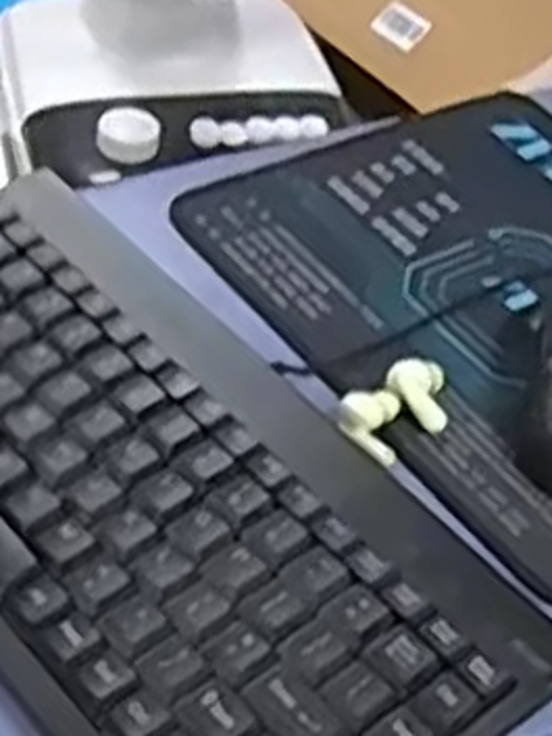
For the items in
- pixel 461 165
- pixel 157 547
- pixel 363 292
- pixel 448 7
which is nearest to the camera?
pixel 157 547

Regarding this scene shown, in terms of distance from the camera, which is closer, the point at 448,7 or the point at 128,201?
the point at 128,201

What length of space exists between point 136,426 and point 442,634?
0.127 metres

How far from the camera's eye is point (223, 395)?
47.7cm

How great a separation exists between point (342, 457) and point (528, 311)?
142 millimetres

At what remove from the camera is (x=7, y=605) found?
0.411 m

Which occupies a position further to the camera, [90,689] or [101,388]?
[101,388]

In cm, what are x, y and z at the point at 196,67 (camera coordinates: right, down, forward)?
(-6.5, -24.3, 112.2)

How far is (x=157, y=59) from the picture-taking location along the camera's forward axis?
43.60 inches

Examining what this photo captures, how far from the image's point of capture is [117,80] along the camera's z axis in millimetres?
1096

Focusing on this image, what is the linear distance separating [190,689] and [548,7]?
4.391 feet

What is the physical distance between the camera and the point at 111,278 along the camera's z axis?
1.690 feet

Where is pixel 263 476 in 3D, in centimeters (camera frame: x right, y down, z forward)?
(-0.4, 3.6, 45.4)

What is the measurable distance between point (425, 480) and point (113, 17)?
693 millimetres

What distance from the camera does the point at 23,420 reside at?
0.466 metres

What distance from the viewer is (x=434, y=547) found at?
0.445 metres

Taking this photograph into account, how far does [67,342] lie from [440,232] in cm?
19.2

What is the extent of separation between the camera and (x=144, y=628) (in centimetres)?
41.1

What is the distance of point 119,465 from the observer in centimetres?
45.3

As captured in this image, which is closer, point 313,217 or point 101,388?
point 101,388

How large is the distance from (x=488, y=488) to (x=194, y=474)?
0.115 meters

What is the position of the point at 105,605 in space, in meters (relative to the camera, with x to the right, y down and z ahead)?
(-0.053, 0.073, 0.416)

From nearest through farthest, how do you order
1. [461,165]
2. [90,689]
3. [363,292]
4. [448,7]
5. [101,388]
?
[90,689], [101,388], [363,292], [461,165], [448,7]
